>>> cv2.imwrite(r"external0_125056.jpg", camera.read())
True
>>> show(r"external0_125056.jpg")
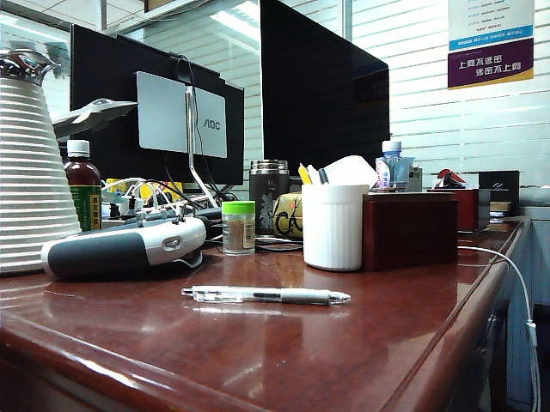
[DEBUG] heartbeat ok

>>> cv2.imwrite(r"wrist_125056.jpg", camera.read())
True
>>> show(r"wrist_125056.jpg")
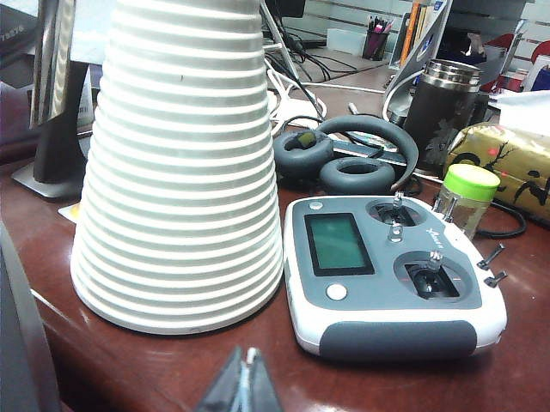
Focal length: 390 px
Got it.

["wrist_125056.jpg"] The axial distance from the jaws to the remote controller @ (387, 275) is 0.158 m.
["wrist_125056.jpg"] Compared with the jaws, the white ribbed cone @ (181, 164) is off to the left.
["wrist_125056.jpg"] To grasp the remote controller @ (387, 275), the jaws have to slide right.
